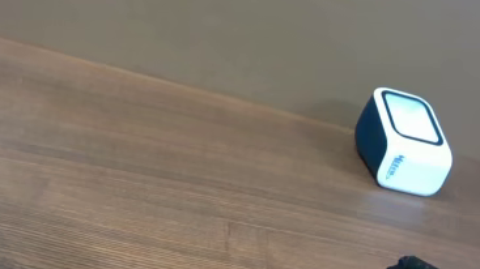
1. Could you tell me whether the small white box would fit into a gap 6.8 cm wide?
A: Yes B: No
B
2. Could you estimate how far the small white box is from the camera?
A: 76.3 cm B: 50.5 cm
B
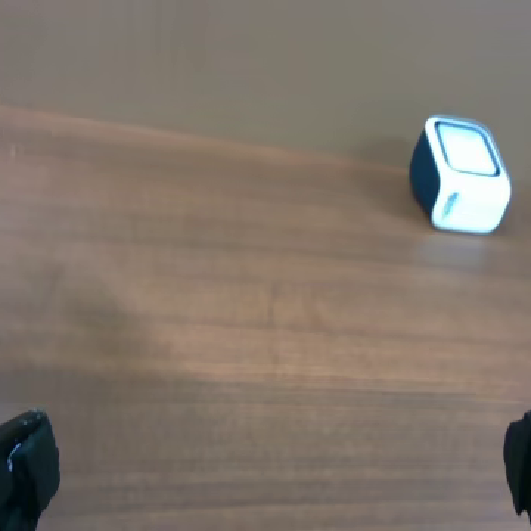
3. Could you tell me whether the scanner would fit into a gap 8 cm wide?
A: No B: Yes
A
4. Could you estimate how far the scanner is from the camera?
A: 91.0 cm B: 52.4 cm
B
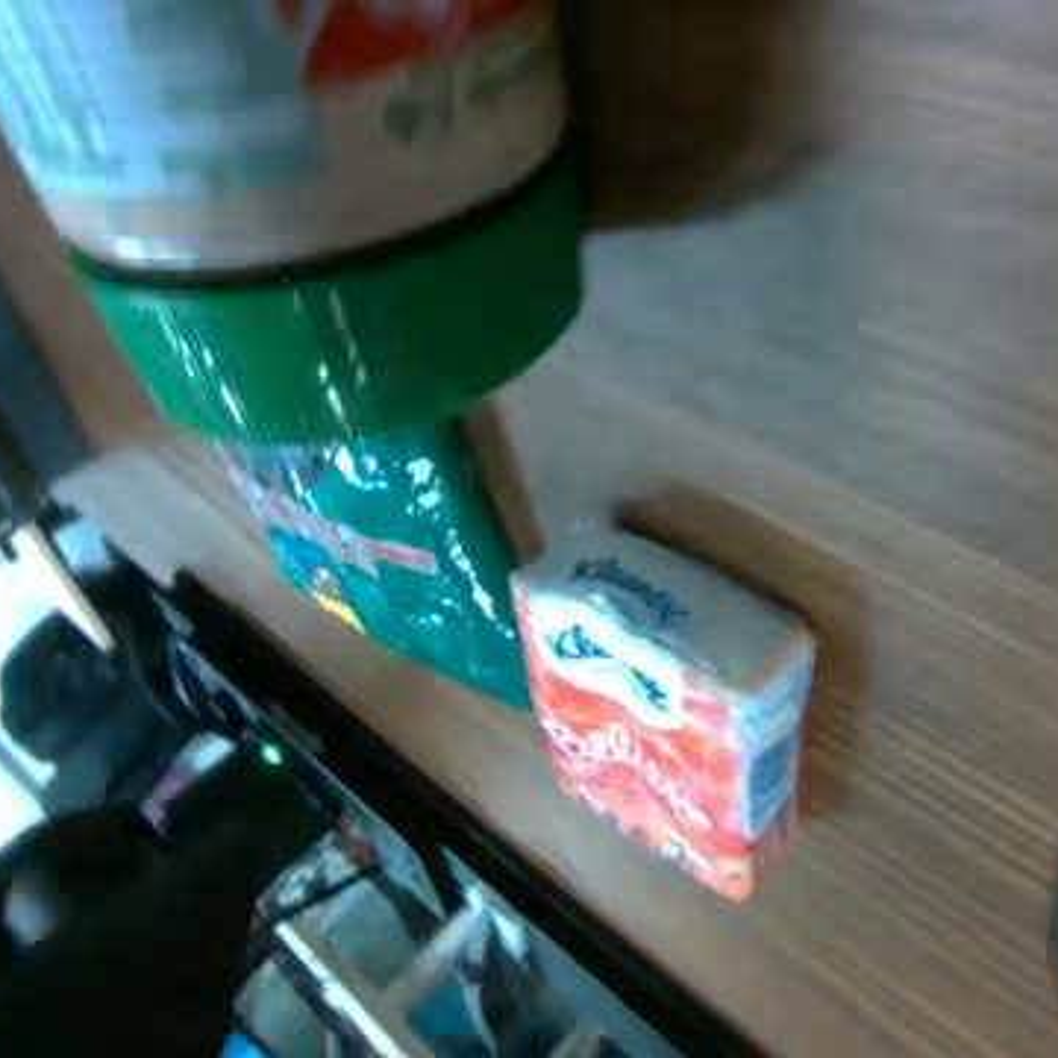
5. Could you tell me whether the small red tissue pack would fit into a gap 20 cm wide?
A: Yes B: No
A
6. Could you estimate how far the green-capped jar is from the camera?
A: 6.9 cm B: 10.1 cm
B
